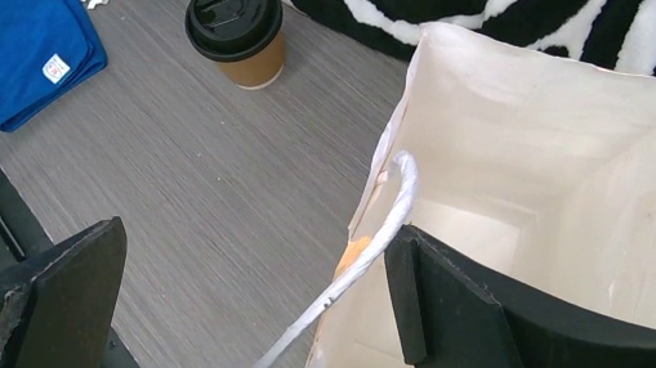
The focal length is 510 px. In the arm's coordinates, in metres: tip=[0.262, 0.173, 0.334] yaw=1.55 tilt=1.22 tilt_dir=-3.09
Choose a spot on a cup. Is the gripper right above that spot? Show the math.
Cup: at (235, 10)
Where the gripper would land: (331, 313)
Offset right in the picture ~ -0.066 m
Offset up in the picture ~ 0.246 m
Picture right, in the arm's axes = (cos(yaw), sin(yaw)) = (cos(1.55), sin(1.55)) = (0.021, 1.000)
Picture up, in the arm's axes = (-sin(yaw), cos(yaw)) = (-1.000, 0.021)
Move = offset right * picture right + offset up * picture up = -0.066 * (0.021, 1.000) + 0.246 * (-1.000, 0.021) = (-0.247, -0.061) m
Goal = tip + move = (0.262, 0.173) + (-0.247, -0.061) = (0.015, 0.112) m
Length of the move = sqrt((-0.247)**2 + (-0.061)**2) = 0.254 m
Lined up (within 0.02 m)? 0.254 >= 0.02, so no
